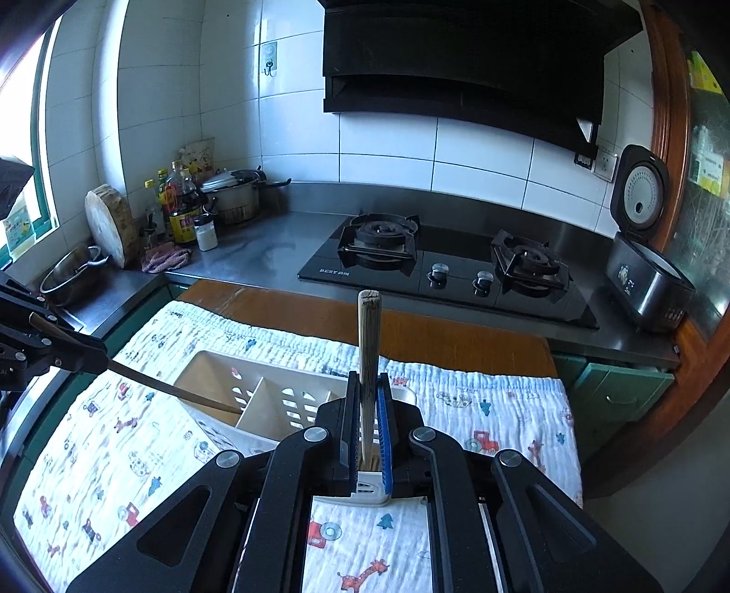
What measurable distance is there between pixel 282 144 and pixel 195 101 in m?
0.507

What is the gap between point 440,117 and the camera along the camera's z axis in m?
0.722

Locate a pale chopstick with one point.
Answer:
(367, 337)

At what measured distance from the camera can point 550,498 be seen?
46 mm

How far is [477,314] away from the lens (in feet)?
1.796

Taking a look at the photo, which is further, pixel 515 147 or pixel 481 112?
pixel 515 147

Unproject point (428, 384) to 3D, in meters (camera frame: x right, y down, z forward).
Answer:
(0.090, 0.104, 0.379)

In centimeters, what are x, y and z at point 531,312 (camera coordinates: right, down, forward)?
(37.5, 0.5, 55.2)

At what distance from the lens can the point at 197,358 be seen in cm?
22.3

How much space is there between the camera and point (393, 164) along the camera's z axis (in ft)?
2.830

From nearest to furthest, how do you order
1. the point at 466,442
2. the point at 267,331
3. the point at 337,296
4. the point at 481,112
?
the point at 466,442 → the point at 267,331 → the point at 337,296 → the point at 481,112

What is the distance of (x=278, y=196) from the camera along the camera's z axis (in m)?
0.996

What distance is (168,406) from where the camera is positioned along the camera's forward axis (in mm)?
322

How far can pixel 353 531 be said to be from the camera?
219mm

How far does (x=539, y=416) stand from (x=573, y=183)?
0.845 m

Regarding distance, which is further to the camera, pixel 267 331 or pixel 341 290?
pixel 341 290

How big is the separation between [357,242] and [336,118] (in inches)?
19.25

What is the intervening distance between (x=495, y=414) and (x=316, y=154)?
3.179 feet
